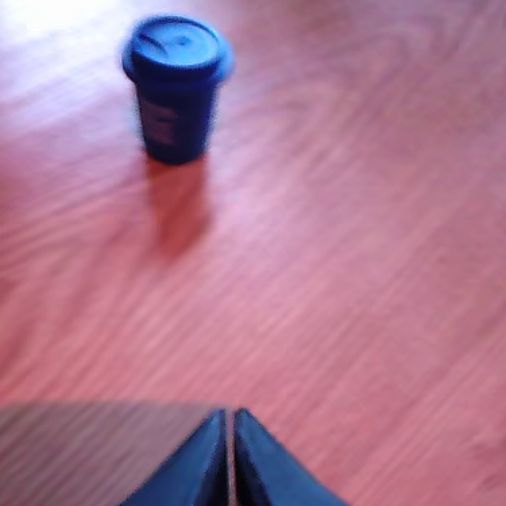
Prompt: What's the actual width across the cup near column 177, row 60 in inches?
Response: 1

Prompt: Please tell me how long the cup near column 177, row 60 is. Answer in inches.
Response: 2

Prompt: Depth of the cup near column 177, row 60 from the viewer in inches?
Response: 7

